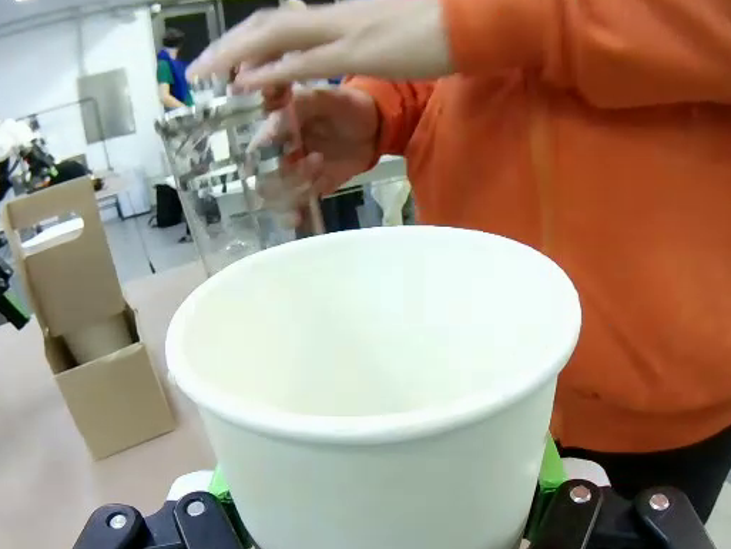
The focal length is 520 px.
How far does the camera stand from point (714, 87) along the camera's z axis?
20.7 centimetres

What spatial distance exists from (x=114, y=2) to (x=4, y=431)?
596.1cm

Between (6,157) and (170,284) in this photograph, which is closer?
(170,284)

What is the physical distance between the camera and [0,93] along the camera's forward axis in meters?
4.46

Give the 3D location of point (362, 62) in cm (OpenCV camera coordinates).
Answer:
(-0.1, -11.5, 26.5)

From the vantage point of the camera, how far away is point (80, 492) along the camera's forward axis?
0.35m

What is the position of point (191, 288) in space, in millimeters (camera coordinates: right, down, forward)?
(-260, 21, 750)

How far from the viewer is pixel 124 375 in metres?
0.39

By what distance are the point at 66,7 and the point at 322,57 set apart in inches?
232.73

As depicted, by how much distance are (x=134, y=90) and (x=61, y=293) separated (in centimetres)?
577.6

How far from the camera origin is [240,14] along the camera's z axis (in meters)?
5.48

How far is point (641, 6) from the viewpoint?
20.0 centimetres

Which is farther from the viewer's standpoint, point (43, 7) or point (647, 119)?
point (43, 7)

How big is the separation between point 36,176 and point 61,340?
1819 millimetres

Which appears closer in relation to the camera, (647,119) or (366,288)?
(366,288)

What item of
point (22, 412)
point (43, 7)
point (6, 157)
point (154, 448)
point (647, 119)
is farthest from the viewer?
point (43, 7)

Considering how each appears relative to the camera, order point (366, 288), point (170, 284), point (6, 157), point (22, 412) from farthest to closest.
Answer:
point (6, 157), point (170, 284), point (22, 412), point (366, 288)

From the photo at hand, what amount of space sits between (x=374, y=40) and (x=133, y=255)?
4177mm

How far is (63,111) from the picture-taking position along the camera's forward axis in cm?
491.5

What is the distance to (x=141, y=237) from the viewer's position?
444.8 cm

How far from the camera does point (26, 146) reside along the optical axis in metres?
1.76

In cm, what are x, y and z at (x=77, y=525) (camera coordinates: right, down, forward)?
(-21.7, 18.7, 31.6)

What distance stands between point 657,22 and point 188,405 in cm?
47.2
